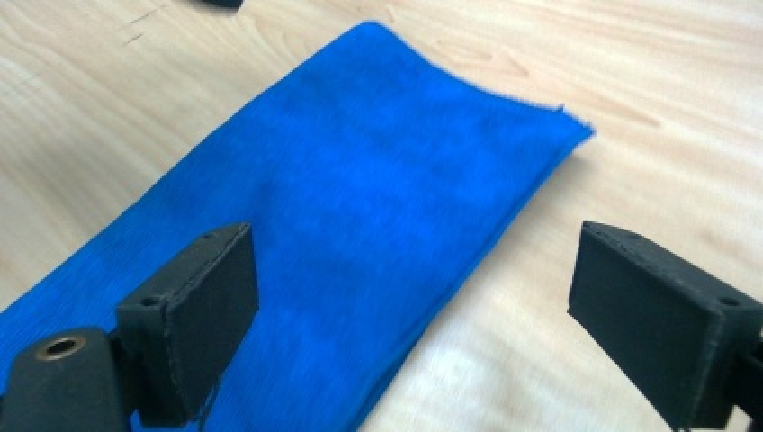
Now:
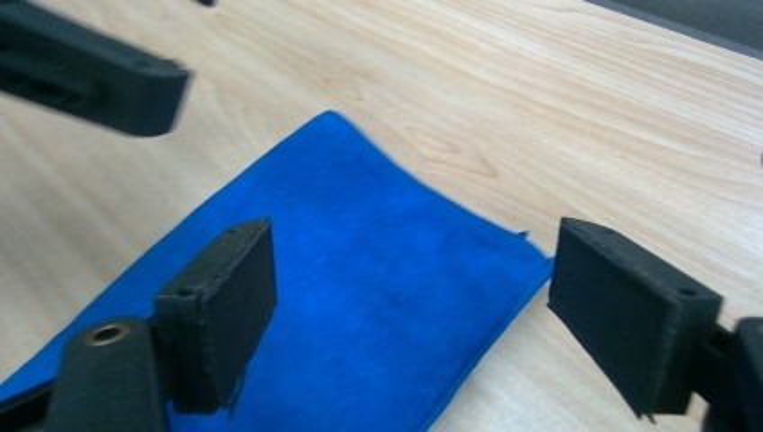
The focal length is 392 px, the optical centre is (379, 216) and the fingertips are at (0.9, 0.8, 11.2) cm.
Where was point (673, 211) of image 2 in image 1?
[706, 93]
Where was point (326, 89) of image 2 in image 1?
[359, 16]
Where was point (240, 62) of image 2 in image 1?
out of view
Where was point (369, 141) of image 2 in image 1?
[405, 43]
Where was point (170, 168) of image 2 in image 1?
[218, 85]
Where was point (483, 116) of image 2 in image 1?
[511, 28]
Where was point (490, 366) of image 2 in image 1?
[518, 229]
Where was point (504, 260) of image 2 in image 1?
[539, 134]
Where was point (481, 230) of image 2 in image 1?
[516, 111]
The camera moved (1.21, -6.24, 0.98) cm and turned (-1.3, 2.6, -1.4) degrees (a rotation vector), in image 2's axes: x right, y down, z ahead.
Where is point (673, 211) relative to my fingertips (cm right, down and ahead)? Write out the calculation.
Match in image 1: (706, 93)
Lens distortion: small
With the camera's turn undone = (706, 93) rotated by (1.3, -2.6, 1.4) degrees = (682, 95)
Disparity in y = 95 - 211 = -116 px
Pixels from centre = 95 - 216 = -121 px
Depth = (focal length × move down - pixels from centre × move ahead) / disparity = (392 × (-6.24) - (-121) × 0.98) / (-116) = (-2446.08 - (-118.58)) / (-116) = -2327.5 / (-116) = 20.1 cm
Right of the camera ≈ 15.3 cm
Down from the camera ≈ -0.3 cm
From the fingertips = (right, down, depth) - fingertips = (15.3, -0.3, 20.1) - (0.9, 0.8, 11.2) = (14.4, -1.1, 8.9) cm
Would closing now pinch that exact spot? no
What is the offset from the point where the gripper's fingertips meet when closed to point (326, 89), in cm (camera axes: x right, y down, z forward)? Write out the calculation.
Match in image 1: (359, 16)
Lens distortion: small
With the camera's turn undone = (359, 16) rotated by (1.3, -2.6, 1.4) degrees = (346, 3)
Disparity in y = 3 - 89 = -86 px
Pixels from centre = 3 - 216 = -213 px
Depth = (focal length × move down - pixels from centre × move ahead) / disparity = (392 × (-6.24) - (-213) × 0.98) / (-86) = (-2446.08 - (-208.74)) / (-86) = -2237.34 / (-86) = 26.0 cm
Right of the camera = (x - centre x) × depth / focal length = (326 - 379) × 26.0 / 392 = -3.5 cm
Down from the camera = (y - centre y) × depth / focal length = (89 - 216) × 26.0 / 392 = -8.4 cm
From the fingertips = (right, down, depth) - fingertips = (-3.5, -8.4, 26.0) - (0.9, 0.8, 11.2) = (-4.4, -9.2, 14.8) cm
Would closing now pinch that exact spot? no
